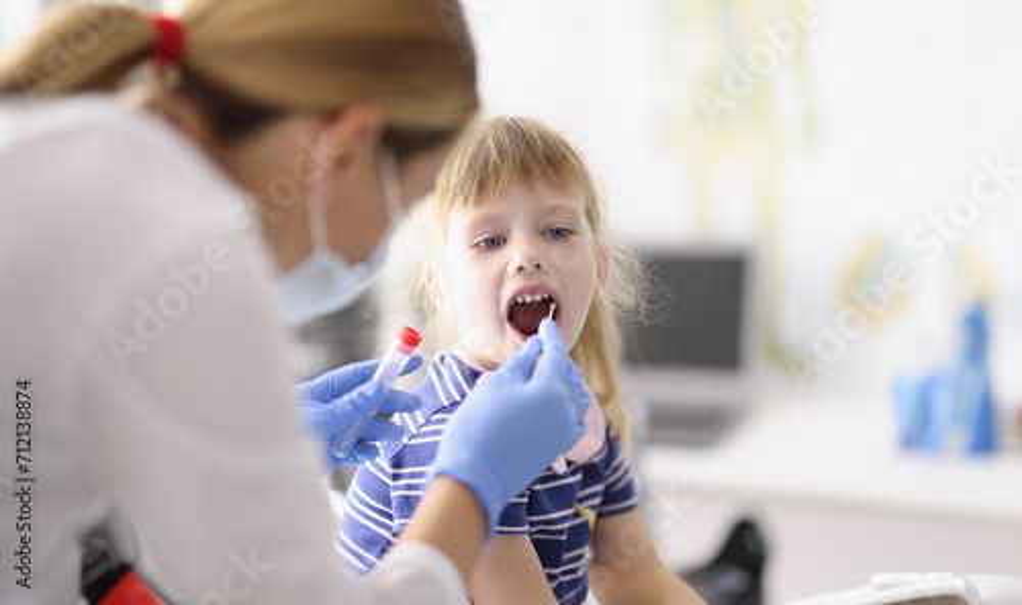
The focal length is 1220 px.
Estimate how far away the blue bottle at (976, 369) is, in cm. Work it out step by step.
Opposite edges: (972, 306), (983, 454)
True size ≈ 30.1 cm
Apparent size = √((983 − 972)² + (454 − 306)²) = 148 px
Depth = focal length × true size ÷ apparent size = 1220 × 30.1 ÷ 148 = 248.1 cm
